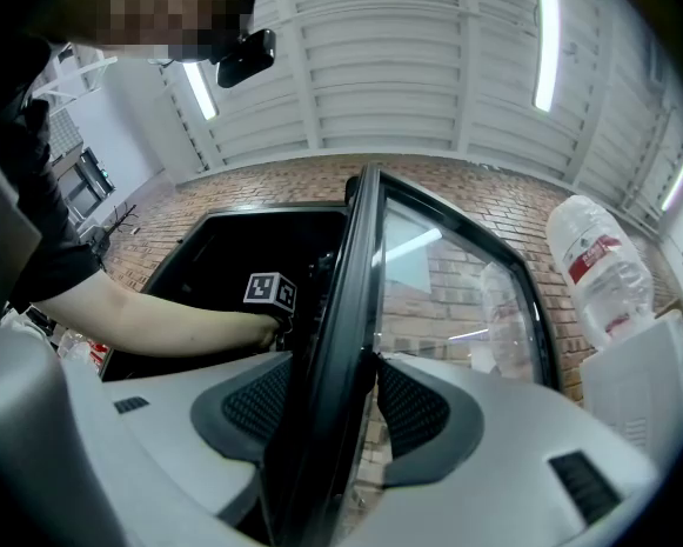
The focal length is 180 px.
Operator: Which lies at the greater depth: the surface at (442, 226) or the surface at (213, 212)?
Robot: The surface at (213, 212), by depth.
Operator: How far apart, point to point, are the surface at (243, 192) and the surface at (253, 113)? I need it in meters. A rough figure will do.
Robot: roughly 1.20 metres
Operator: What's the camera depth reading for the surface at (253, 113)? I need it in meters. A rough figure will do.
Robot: Around 1.41 metres.
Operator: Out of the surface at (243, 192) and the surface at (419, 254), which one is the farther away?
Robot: I'd go with the surface at (243, 192).
